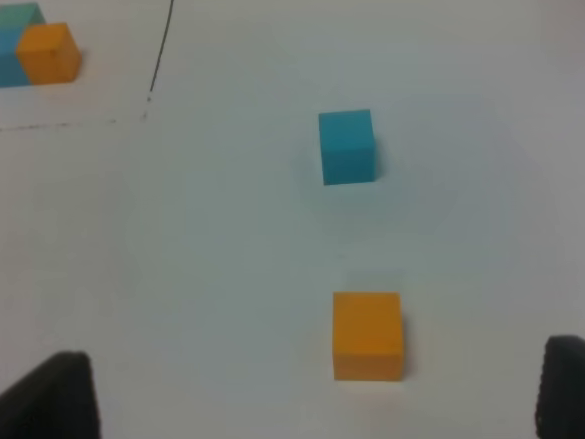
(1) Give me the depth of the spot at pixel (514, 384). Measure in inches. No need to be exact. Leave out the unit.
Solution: 14
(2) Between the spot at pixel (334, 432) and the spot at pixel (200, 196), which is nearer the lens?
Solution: spot at pixel (334, 432)
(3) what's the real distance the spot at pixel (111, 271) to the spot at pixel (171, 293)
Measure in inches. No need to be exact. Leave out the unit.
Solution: 2
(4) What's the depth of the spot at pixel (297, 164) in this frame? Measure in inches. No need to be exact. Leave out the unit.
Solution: 19
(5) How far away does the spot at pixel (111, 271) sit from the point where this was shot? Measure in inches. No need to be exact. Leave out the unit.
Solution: 17
